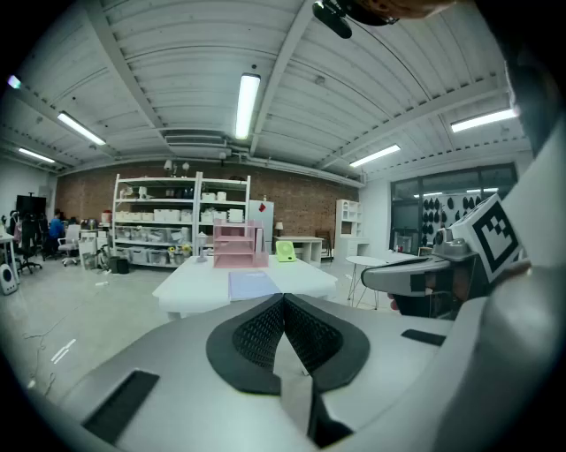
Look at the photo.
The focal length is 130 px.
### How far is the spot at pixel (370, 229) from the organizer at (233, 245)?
4.44m

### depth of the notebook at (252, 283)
0.53m

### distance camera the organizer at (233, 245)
0.76m

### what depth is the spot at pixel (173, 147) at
2.14m

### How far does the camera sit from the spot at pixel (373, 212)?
3.81m

